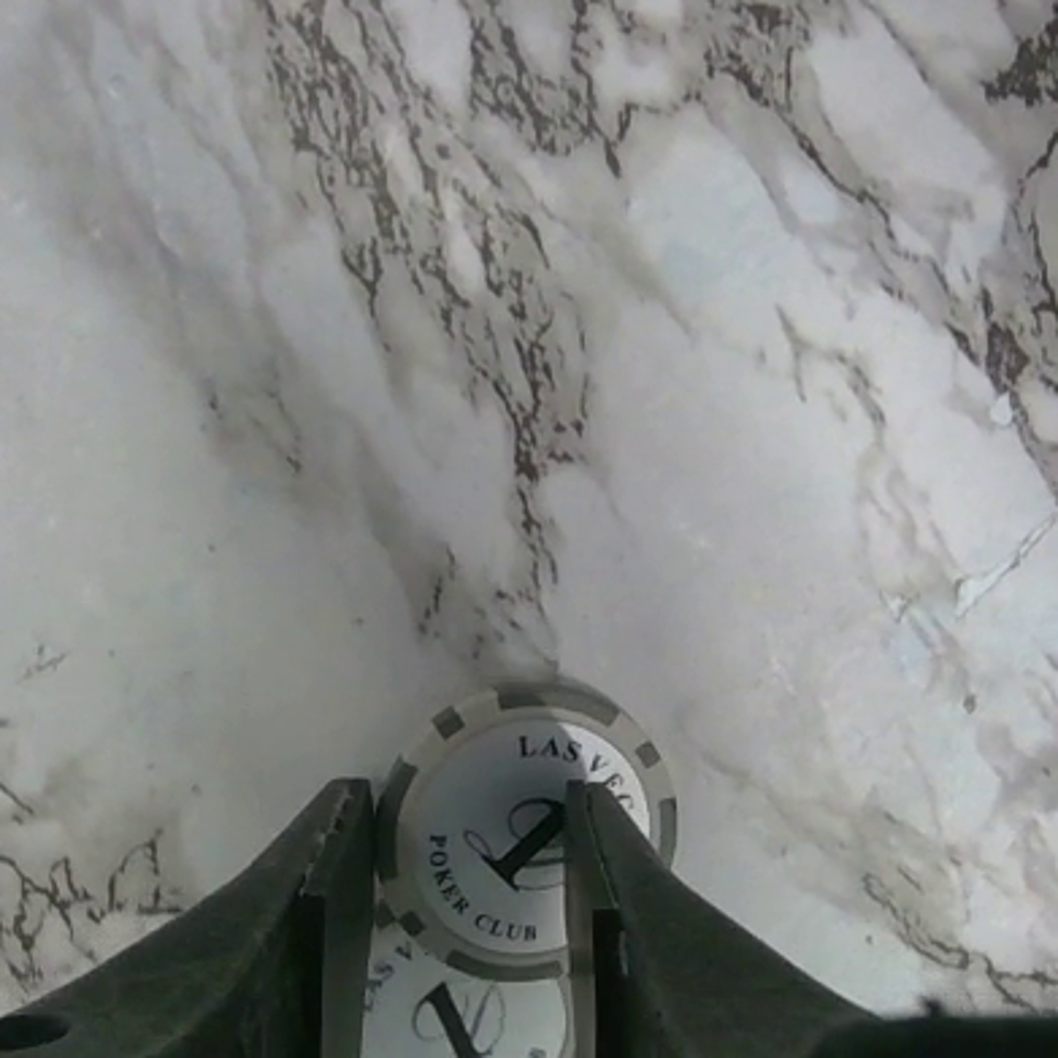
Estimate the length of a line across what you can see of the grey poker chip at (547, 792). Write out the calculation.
Physical size ~ 4.0 cm
Edges: (413, 934), (624, 712)
Apparent size = sqrt((624 - 413)**2 + (934 - 712)**2) = 306 px
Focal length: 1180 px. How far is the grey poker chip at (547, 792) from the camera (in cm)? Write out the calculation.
Distance = focal length * physical size / apparent size = 1180 * 4.0 / 306 = 15.4 cm
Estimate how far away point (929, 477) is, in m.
0.15
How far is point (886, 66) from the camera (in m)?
0.14
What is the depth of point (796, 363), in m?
0.14
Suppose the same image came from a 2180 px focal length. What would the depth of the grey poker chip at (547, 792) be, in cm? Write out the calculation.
Distance = focal length * physical size / apparent size = 2180 * 4.0 / 306 = 28.5 cm
